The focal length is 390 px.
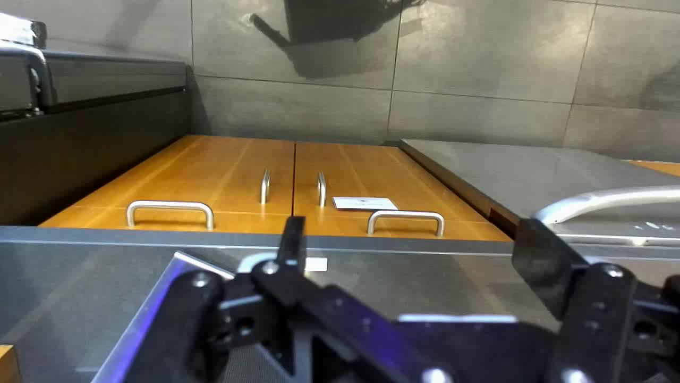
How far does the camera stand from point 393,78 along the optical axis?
118.2 centimetres

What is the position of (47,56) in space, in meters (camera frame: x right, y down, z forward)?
(-0.369, -0.172, 0.491)

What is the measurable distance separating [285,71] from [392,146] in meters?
0.403

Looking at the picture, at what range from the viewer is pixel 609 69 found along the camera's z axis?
1244 millimetres

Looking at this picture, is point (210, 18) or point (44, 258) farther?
point (210, 18)

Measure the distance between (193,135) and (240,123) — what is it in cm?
14.8

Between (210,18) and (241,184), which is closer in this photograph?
(241,184)

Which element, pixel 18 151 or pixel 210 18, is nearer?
pixel 18 151

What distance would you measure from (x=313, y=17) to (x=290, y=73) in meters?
0.168

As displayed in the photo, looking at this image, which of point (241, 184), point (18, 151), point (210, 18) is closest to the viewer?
point (18, 151)

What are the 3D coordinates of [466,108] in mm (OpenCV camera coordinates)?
(396, -265, 1233)

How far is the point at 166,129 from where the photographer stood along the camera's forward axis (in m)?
0.937

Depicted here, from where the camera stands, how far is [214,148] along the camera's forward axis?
0.967 m

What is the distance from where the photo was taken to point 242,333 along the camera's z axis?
0.113 metres

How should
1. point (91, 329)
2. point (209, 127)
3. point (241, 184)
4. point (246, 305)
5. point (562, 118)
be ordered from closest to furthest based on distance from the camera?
1. point (246, 305)
2. point (91, 329)
3. point (241, 184)
4. point (209, 127)
5. point (562, 118)

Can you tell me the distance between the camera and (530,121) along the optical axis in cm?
126.6

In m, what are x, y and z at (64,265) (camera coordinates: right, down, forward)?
(-0.272, 0.072, 0.385)

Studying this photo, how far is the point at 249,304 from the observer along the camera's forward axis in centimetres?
11.0

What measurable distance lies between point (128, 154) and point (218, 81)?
482 millimetres

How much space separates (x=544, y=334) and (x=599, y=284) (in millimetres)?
29

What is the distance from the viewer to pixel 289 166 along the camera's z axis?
838mm

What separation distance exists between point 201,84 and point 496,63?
2.934 ft

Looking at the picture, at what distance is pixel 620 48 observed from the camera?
4.026ft
